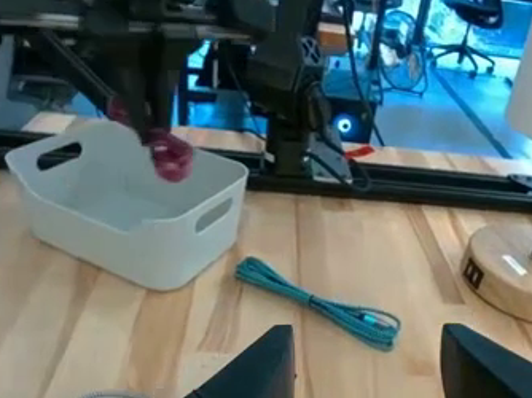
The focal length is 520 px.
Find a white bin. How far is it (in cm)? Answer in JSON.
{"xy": [147, 226], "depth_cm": 42.4}
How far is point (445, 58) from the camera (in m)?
4.645
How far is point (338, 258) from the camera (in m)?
0.553
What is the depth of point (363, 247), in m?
0.578
